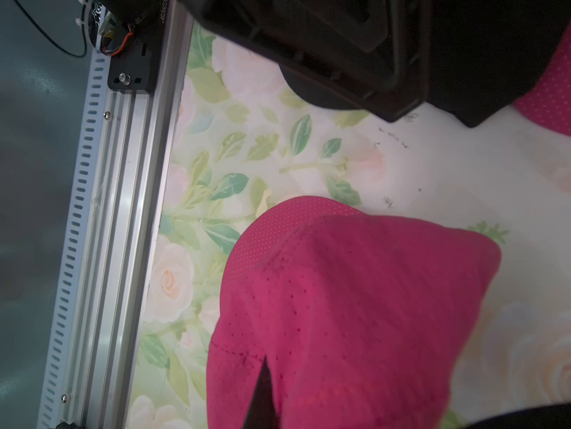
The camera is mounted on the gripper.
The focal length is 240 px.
<question>Where along the depth axis is the spot at x=196, y=284, counting from the camera?
Options: 26.3 cm | 13.5 cm | 6.9 cm</question>
<answer>26.3 cm</answer>
<question>Give me the range from the camera to the spot at x=516, y=13.
Options: 18.8 cm | 2.5 cm | 4.9 cm | 9.6 cm</question>
<answer>18.8 cm</answer>
<question>Is the spot at x=385, y=69 out past 20 cm from the camera?
Options: No | Yes</question>
<answer>No</answer>
